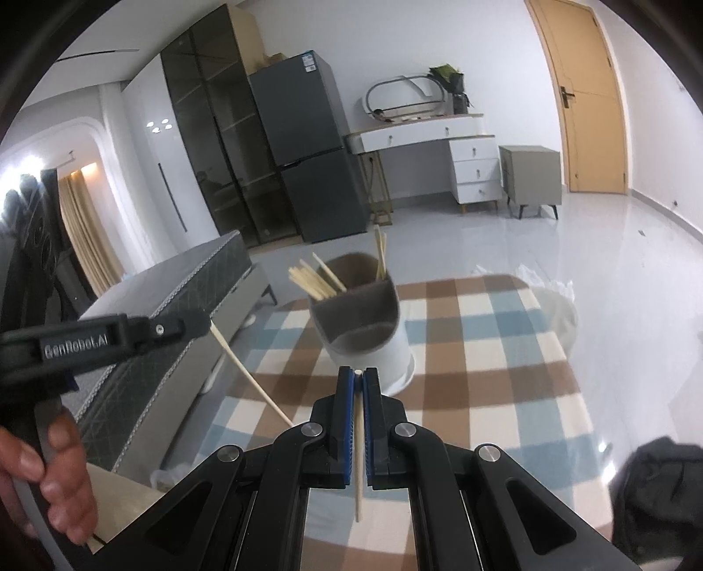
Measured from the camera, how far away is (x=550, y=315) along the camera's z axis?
597mm

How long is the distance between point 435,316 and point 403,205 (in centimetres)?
197.1

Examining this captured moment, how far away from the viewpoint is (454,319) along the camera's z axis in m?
0.463

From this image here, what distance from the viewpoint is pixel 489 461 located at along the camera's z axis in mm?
61

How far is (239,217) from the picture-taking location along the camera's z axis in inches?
81.01

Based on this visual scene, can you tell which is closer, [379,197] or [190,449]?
[190,449]

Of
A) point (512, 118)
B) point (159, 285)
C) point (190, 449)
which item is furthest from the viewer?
point (512, 118)

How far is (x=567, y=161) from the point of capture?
1.652 m

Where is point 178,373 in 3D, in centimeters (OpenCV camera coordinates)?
(-59.9, 22.5, 73.6)

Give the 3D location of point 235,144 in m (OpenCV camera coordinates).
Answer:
(-0.946, -1.243, 1.664)

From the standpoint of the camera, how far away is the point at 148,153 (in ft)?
5.597

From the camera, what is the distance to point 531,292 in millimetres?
457

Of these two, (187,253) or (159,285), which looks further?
(187,253)

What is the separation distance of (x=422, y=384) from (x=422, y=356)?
0.055 m

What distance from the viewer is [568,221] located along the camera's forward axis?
1.381 m

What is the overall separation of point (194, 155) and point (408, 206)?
1.930m

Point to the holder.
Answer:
[364,325]

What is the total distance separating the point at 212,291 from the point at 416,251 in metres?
1.088

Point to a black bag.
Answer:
(654,483)
